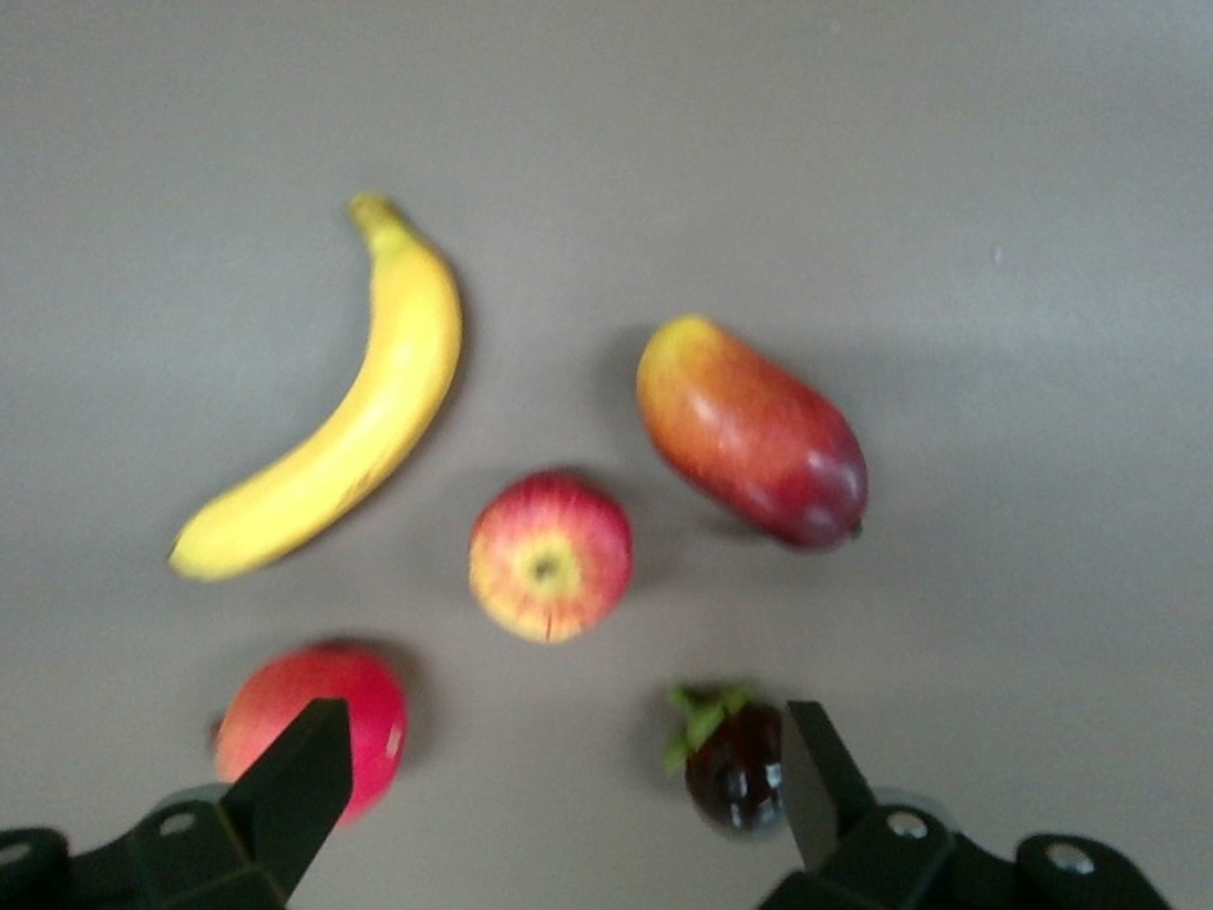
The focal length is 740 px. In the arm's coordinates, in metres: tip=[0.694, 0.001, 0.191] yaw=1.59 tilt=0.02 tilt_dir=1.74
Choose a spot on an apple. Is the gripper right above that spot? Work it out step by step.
Apple: at (550, 558)
Going straight down, the gripper lands at: (581, 588)
Offset right in the picture ~ -0.012 m
Offset up in the picture ~ 0.013 m
Picture right, in the arm's axes = (cos(yaw), sin(yaw)) = (cos(1.59), sin(1.59)) = (-0.019, 1.000)
Picture up, in the arm's axes = (-sin(yaw), cos(yaw)) = (-1.000, -0.019)
Move = offset right * picture right + offset up * picture up = -0.012 * (-0.019, 1.000) + 0.013 * (-1.000, -0.019) = (-0.013, -0.012) m
Goal = tip + move = (0.694, 0.001) + (-0.013, -0.012) = (0.681, -0.011) m
Length of the move = sqrt((-0.013)**2 + (-0.012)**2) = 0.018 m
Lined up (within 0.02 m)? 0.018 < 0.02, so yes
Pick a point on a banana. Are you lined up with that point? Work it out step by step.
Banana: at (271, 512)
Going straight down, the gripper lands at: (581, 588)
Offset right in the picture ~ -0.137 m
Offset up in the picture ~ 0.029 m
Picture right, in the arm's axes = (cos(yaw), sin(yaw)) = (cos(1.59), sin(1.59)) = (-0.019, 1.000)
Picture up, in the arm's axes = (-sin(yaw), cos(yaw)) = (-1.000, -0.019)
Move = offset right * picture right + offset up * picture up = -0.137 * (-0.019, 1.000) + 0.029 * (-1.000, -0.019) = (-0.026, -0.138) m
Goal = tip + move = (0.694, 0.001) + (-0.026, -0.138) = (0.668, -0.137) m
Length of the move = sqrt((-0.026)**2 + (-0.138)**2) = 0.140 m
Lined up (within 0.02 m)? 0.140 >= 0.02, so no
